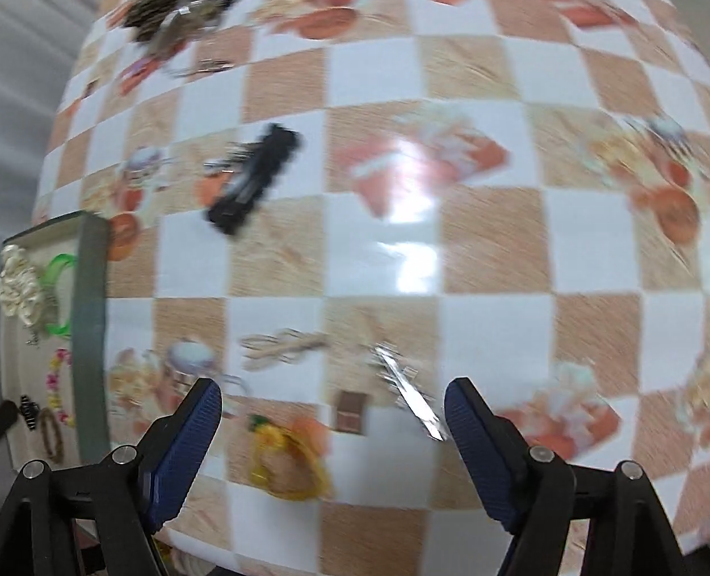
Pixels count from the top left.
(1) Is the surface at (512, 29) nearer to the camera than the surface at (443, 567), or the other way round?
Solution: The surface at (443, 567) sits closer.
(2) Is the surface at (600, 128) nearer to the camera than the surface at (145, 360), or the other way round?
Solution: The surface at (600, 128) sits closer.
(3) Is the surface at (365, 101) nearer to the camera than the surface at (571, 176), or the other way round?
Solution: The surface at (571, 176) sits closer.
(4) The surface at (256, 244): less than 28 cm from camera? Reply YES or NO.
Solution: YES.
